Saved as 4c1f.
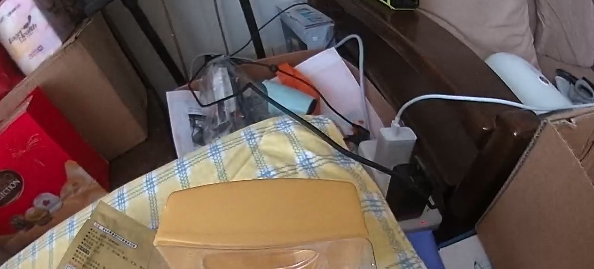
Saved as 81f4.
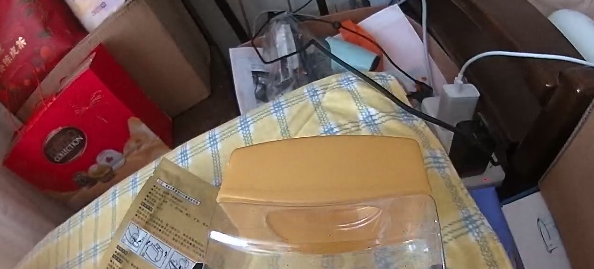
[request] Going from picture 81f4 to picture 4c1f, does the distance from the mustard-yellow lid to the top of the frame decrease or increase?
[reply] increase
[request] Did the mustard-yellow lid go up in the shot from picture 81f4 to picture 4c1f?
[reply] no
